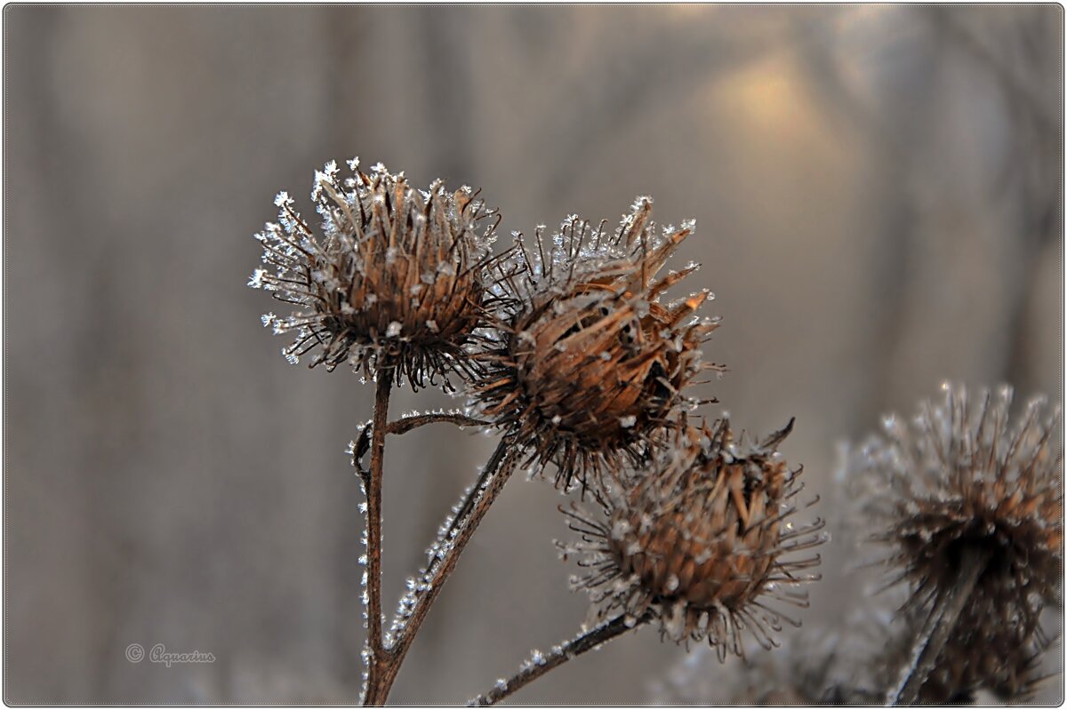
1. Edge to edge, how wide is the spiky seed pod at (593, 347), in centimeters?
2.1
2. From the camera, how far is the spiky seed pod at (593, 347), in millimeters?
112
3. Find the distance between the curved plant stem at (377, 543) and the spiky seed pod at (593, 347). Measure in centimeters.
2.8
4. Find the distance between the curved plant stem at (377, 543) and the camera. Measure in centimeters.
11.5
